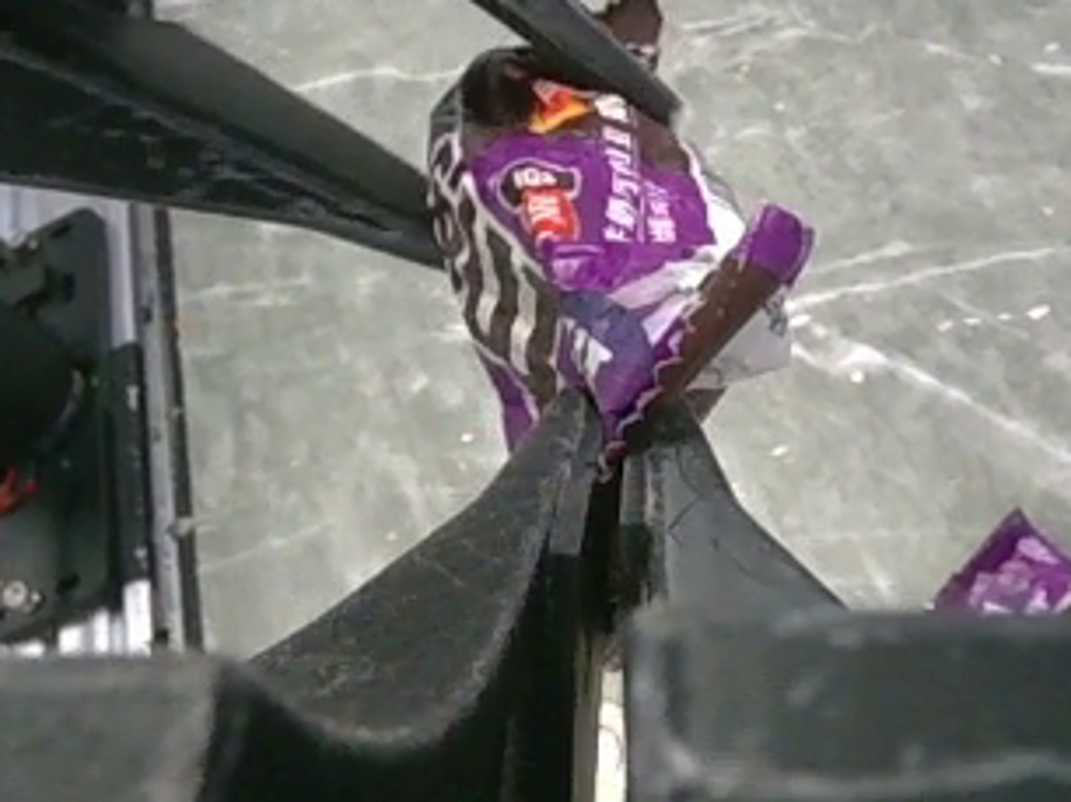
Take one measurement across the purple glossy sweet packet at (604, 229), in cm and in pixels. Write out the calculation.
Actual size ≈ 3.6 cm
Edge pixels: (454, 284), (727, 185)
Apparent size = √((727 − 454)² + (284 − 185)²) = 290 px
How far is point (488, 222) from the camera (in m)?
0.164
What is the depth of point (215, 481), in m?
0.541
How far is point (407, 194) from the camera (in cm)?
19.7
